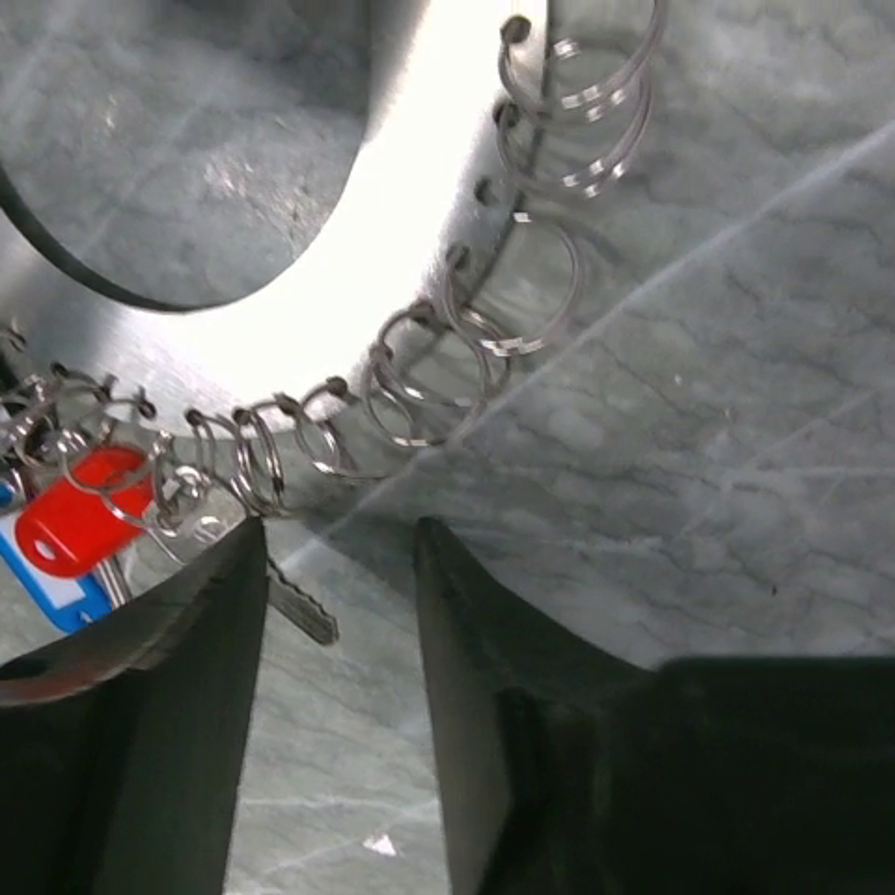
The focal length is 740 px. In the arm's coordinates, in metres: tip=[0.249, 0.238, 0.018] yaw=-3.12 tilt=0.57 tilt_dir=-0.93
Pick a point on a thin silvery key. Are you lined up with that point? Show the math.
Thin silvery key: pixel (220, 513)
Going straight down, the gripper lands at: (351, 517)
Error right in the image ≈ -0.031 m
Error up in the image ≈ -0.005 m
Image right, in the arm's axes = (cos(yaw), sin(yaw)) = (cos(-3.12), sin(-3.12)) = (-1.000, -0.022)
Image up, in the arm's axes = (-sin(yaw), cos(yaw)) = (0.022, -1.000)
Move = error right × image right + error up × image up = -0.031 × (-1.000, -0.022) + (-0.005) × (0.022, -1.000) = (0.031, 0.006) m
Goal = tip + move = (0.249, 0.238) + (0.031, 0.006) = (0.280, 0.244) m
Length of the move = √(0.031² + 0.006²) = 0.032 m
Lined up (within 0.02 m)? 0.032 ≥ 0.02, so no
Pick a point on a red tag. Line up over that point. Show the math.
Red tag: pixel (66, 530)
Going straight down, the gripper lands at: (351, 517)
Error right in the image ≈ -0.071 m
Error up in the image ≈ -0.013 m
Image right, in the arm's axes = (cos(yaw), sin(yaw)) = (cos(-3.12), sin(-3.12)) = (-1.000, -0.022)
Image up, in the arm's axes = (-sin(yaw), cos(yaw)) = (0.022, -1.000)
Move = error right × image right + error up × image up = -0.071 × (-1.000, -0.022) + (-0.013) × (0.022, -1.000) = (0.071, 0.015) m
Goal = tip + move = (0.249, 0.238) + (0.071, 0.015) = (0.320, 0.253) m
Length of the move = √(0.071² + 0.015²) = 0.073 m
Lined up already (within 0.02 m)? 0.073 ≥ 0.02, so no
